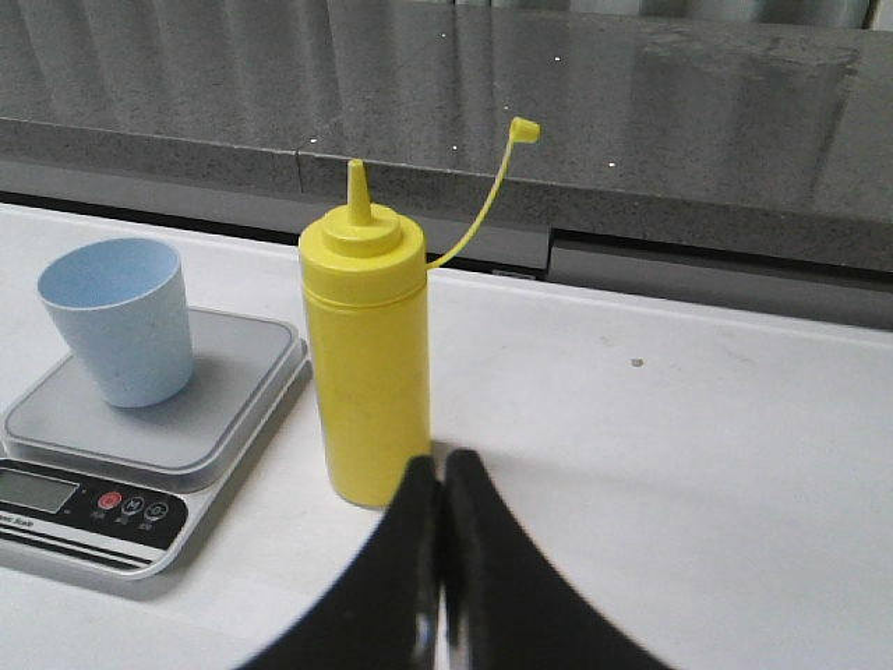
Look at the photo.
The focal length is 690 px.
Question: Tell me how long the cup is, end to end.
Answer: Around 9.9 cm, longest side.

